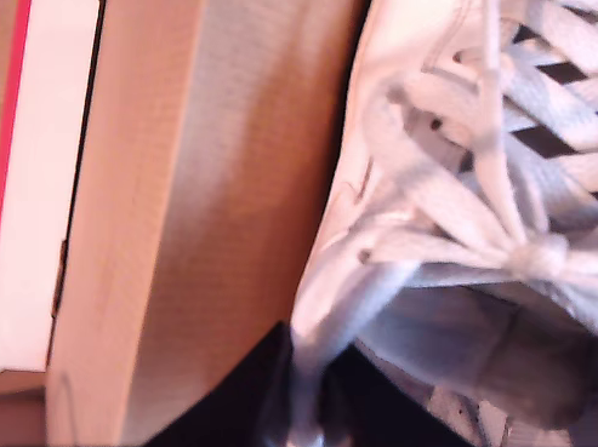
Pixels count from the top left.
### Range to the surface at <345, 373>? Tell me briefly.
10 centimeters, roughly.

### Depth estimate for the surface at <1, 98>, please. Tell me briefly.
Looks like 38 centimeters.

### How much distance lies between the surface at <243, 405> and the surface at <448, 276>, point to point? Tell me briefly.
Roughly 5 centimeters in a straight line.

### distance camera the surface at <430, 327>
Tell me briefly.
Its depth is about 14 centimeters.

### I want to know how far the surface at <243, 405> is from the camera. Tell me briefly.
It's 9 centimeters away.

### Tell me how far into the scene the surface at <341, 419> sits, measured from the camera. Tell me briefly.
About 10 centimeters from the camera.

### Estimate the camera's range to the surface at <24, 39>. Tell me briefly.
The surface at <24, 39> sits about 36 centimeters away.

